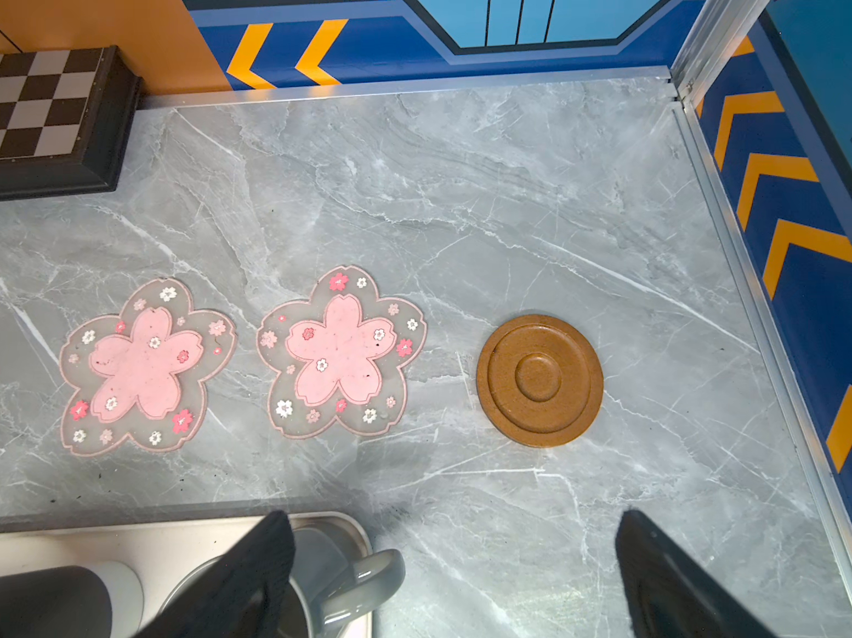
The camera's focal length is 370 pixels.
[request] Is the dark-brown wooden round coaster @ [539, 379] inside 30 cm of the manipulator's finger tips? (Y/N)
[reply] Y
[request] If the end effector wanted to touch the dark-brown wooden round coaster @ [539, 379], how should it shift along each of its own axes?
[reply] right 7.8 cm, down 10.4 cm, forward 20.5 cm
